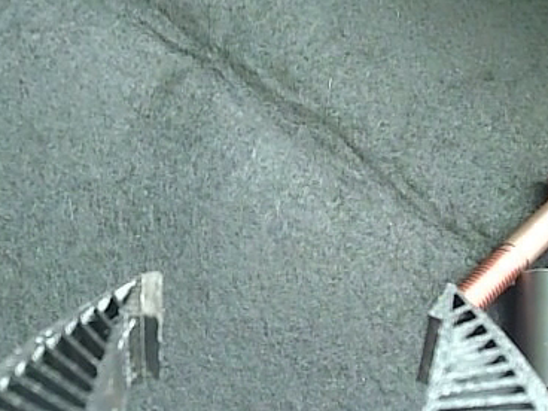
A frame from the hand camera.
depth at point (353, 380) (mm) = 173
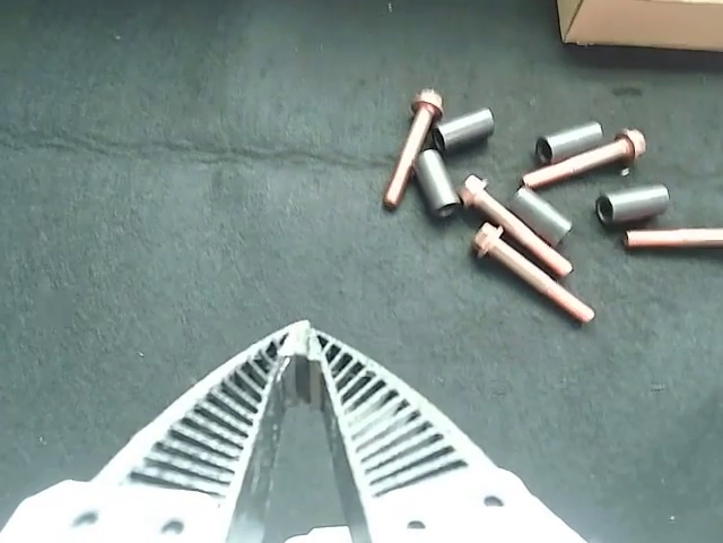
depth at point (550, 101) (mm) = 316
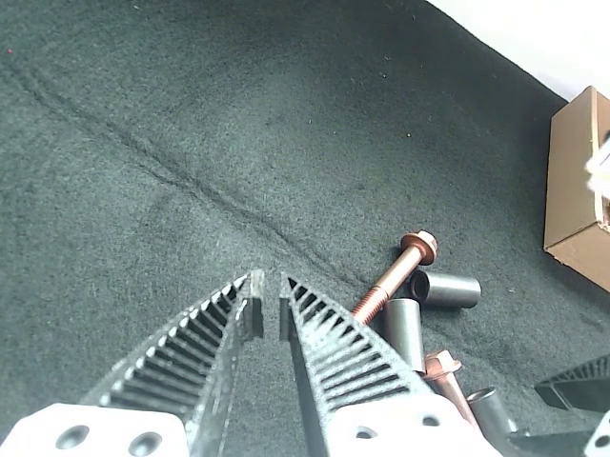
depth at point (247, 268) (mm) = 186
